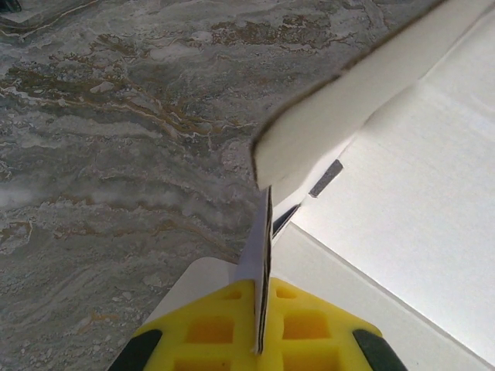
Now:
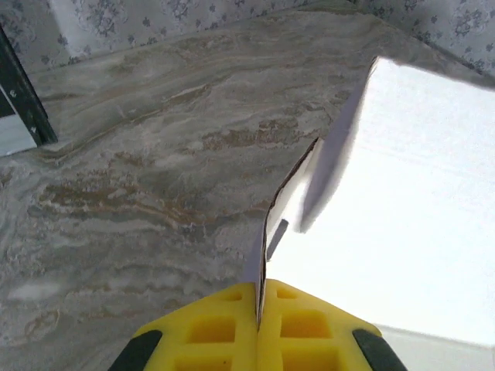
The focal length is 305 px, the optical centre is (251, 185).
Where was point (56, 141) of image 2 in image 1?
[18, 8]
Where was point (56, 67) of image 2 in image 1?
out of view
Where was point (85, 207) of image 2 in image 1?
[61, 100]
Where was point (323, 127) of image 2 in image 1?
[361, 31]
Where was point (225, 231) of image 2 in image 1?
[234, 146]
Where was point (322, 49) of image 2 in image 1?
out of view
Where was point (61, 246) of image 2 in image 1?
[31, 147]
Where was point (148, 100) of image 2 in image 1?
out of view
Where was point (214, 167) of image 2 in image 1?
[225, 66]
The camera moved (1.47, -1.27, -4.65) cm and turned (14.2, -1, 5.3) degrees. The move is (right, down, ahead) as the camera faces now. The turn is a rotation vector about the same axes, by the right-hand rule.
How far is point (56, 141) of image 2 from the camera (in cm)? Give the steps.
In image 1: (18, 8)
Lens distortion: small
Corrected for the turn = (18, 8) rotated by (-14.2, 1, -5.3) degrees = (37, 118)
Parallax in y = 118 - 141 = -23 px
Pixels from centre = 118 - 185 = -67 px
Depth = (focal length * move down - pixels from centre * move ahead) / parallax = (305 * (-1.27) - (-67) * (-4.65)) / (-23) = (-387.35 - 311.55) / (-23) = -698.9 / (-23) = 30.4 cm
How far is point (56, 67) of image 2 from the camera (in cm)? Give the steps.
In image 1: out of view, so can't triangulate
Depth ~ 38.4 cm
